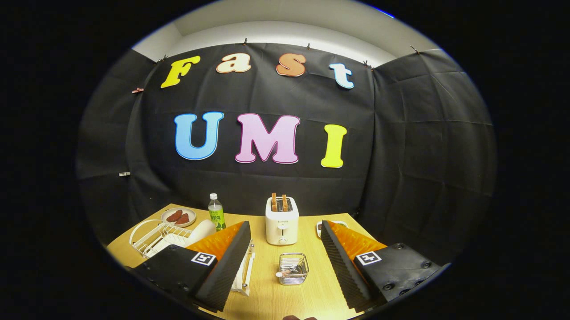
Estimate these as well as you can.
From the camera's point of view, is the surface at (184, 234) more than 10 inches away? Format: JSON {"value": true}
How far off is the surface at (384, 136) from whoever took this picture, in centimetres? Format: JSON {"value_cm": 89.0}
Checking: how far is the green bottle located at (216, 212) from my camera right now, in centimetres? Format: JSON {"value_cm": 49.7}
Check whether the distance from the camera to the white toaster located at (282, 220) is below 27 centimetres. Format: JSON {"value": false}
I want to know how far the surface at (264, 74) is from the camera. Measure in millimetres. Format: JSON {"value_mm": 722}
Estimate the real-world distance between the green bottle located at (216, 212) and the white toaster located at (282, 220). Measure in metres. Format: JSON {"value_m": 0.264}
